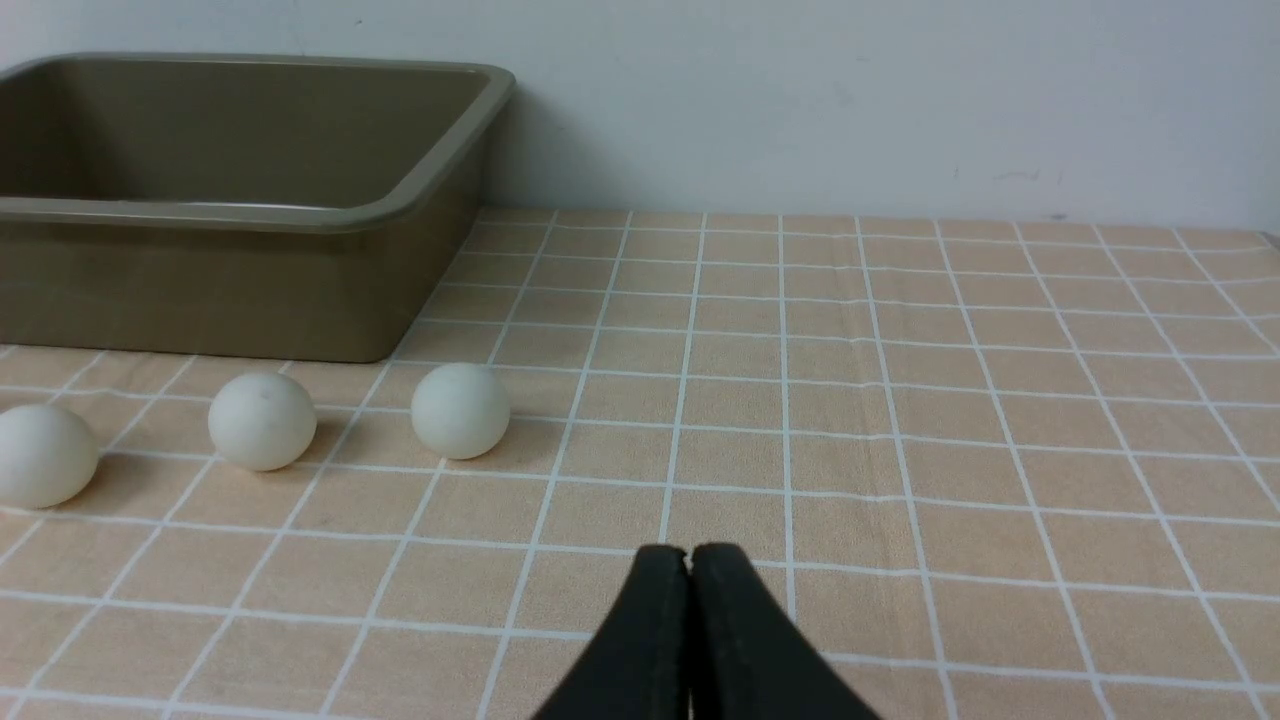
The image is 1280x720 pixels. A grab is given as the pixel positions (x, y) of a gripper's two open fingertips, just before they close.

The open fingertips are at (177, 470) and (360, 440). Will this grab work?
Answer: Yes

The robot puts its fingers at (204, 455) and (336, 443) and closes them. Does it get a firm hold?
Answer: Yes

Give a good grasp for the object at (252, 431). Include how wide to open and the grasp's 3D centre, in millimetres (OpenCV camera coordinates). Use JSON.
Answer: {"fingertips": [[189, 443], [354, 453]], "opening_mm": 70, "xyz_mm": [-160, 30, 376]}

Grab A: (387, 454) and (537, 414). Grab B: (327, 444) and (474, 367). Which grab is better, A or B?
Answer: A

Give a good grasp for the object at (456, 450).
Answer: [[379, 452], [547, 420]]

